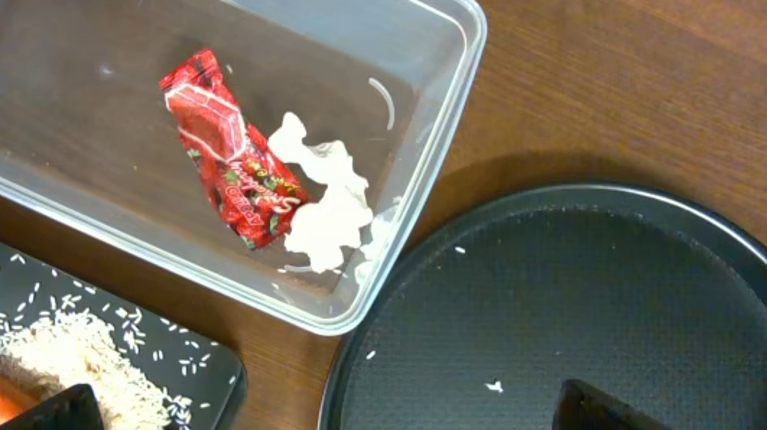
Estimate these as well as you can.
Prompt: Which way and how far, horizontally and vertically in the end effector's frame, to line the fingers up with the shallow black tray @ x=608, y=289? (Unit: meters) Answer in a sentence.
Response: It's 0.19 m to the right and 0.10 m down in the gripper's frame.

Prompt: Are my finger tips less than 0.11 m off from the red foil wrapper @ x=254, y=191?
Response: no

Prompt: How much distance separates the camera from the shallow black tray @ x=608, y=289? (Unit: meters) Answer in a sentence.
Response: I'd estimate 0.33 m.

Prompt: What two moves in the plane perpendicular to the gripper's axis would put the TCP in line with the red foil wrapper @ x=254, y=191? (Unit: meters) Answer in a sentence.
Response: Aligning the claw with the red foil wrapper @ x=254, y=191 in the gripper's own frame takes 0.05 m to the left and 0.04 m down.

